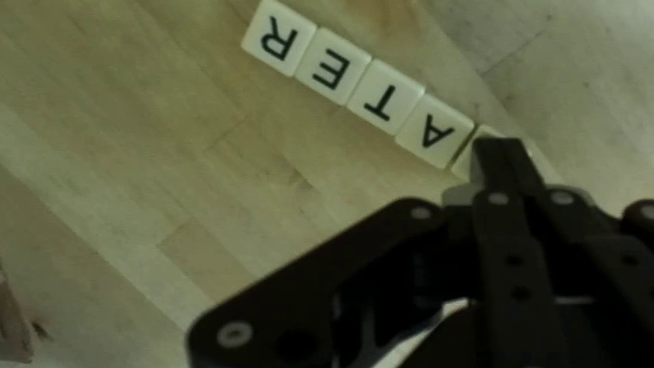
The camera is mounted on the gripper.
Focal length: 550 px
Let's figure out how wide the tile near (x=279, y=35) is. Give it in inches.
=> 0.7
depth of the tile near (x=279, y=35)
Give it in inches.
=> 6.6
